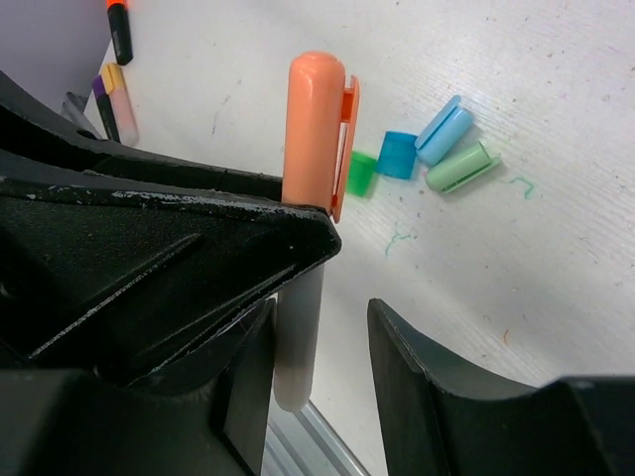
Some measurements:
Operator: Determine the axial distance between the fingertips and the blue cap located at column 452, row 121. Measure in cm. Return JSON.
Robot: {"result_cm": 13.2}
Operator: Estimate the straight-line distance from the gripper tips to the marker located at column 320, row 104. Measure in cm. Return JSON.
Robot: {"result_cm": 7.6}
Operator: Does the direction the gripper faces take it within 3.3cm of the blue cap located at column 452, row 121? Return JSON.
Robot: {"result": false}
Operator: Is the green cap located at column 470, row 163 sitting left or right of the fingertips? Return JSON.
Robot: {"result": "right"}
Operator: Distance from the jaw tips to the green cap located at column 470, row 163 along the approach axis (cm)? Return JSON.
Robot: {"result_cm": 10.7}
